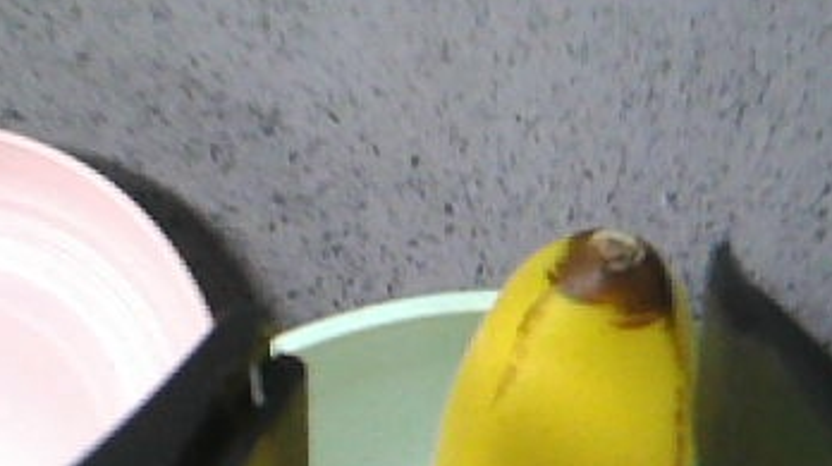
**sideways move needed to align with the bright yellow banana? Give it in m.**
right 0.008 meters

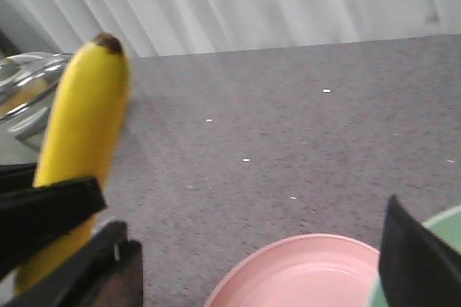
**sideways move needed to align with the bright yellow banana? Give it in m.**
left 0.091 meters

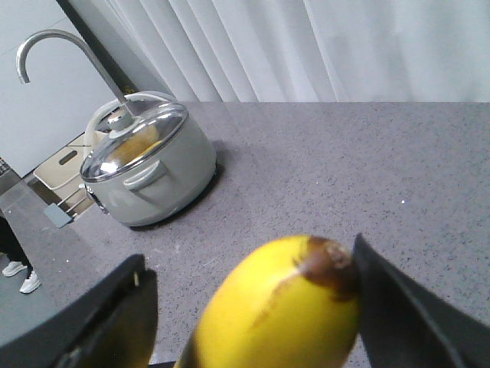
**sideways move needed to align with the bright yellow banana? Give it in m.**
right 0.007 meters

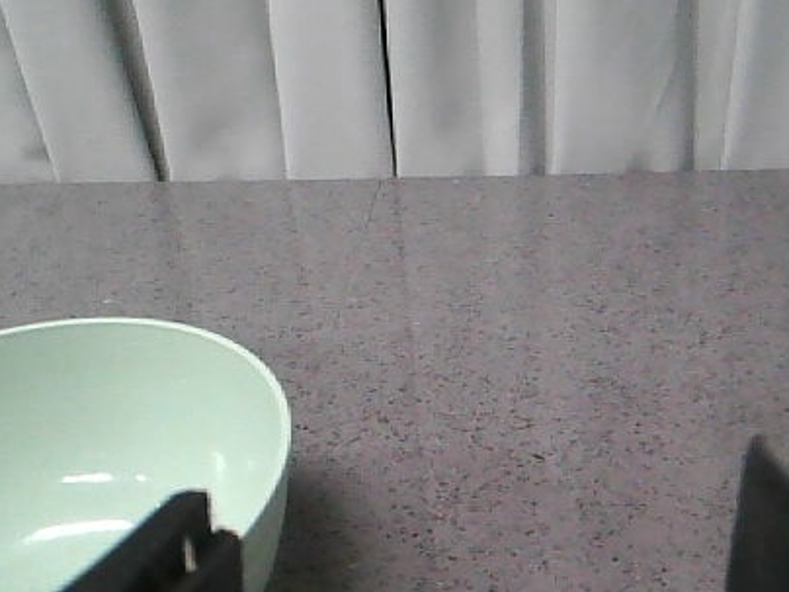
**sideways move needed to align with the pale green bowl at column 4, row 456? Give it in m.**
left 0.203 meters

